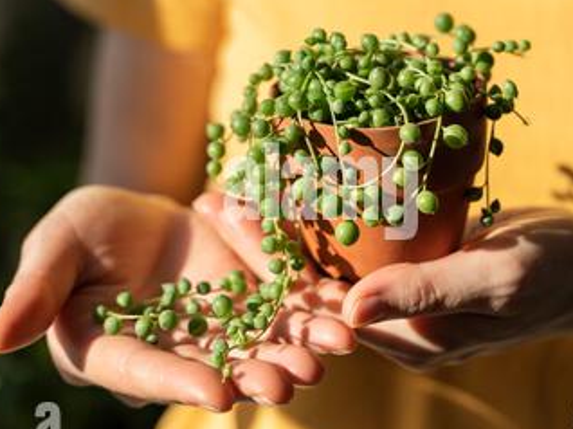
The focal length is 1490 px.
Q: the depth at pixel (164, 139)?
[A] 139 cm [B] 241 cm [C] 47 cm [D] 81 cm
A: D
Q: depth from camera for the terracotta pot at (429, 226)
[A] 61 cm [B] 31 cm
A: A
Q: Which is nearest the camera out of pixel (202, 80) and the string of pearls plant at (283, 136)?
[A] pixel (202, 80) [B] the string of pearls plant at (283, 136)
A: B
